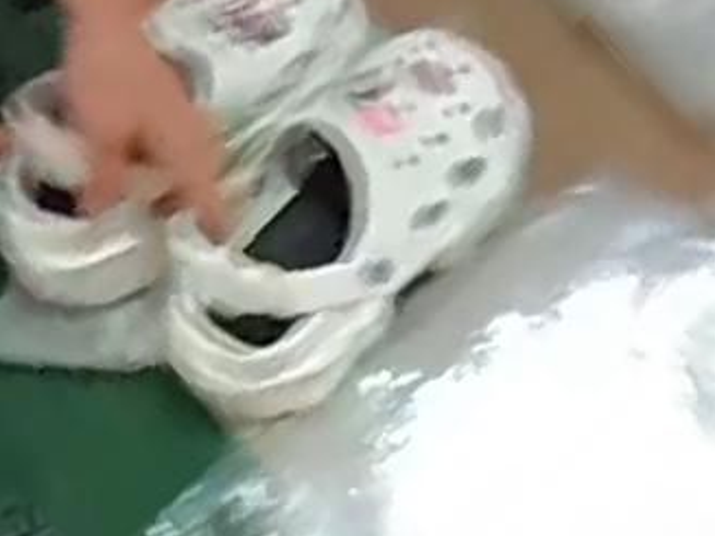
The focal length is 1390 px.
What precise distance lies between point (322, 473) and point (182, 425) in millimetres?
141

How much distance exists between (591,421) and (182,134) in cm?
25.6

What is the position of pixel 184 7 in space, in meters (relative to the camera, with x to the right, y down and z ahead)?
(-0.098, -0.149, 0.810)

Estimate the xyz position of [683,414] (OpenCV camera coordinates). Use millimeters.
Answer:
(163, 73, 683)

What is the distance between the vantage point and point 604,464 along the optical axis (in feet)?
2.21

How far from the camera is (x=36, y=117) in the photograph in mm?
750

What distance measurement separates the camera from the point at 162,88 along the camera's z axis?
726mm

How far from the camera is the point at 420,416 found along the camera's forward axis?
2.258 feet

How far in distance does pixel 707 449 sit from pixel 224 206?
28.0cm

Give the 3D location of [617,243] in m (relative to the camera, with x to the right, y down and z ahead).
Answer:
(0.148, -0.014, 0.779)

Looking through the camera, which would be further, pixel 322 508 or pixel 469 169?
pixel 469 169

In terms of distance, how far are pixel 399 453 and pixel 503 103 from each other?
0.757 feet

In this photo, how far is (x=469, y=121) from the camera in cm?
78.8

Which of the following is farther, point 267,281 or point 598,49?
point 598,49

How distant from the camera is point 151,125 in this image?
0.72 meters

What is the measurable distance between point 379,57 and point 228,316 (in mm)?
186

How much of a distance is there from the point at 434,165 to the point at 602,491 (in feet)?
0.69

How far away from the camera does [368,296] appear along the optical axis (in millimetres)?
717

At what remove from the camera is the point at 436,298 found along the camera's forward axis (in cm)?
78.3

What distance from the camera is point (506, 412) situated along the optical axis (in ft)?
2.25
